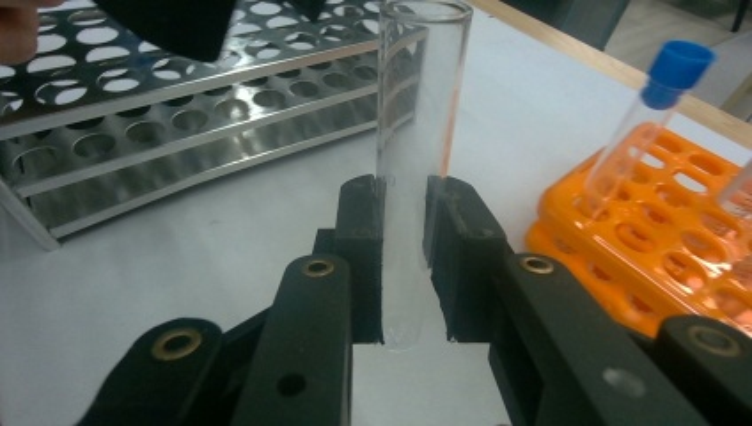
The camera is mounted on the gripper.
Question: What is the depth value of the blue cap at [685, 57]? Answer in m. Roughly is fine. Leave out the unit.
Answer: 0.13

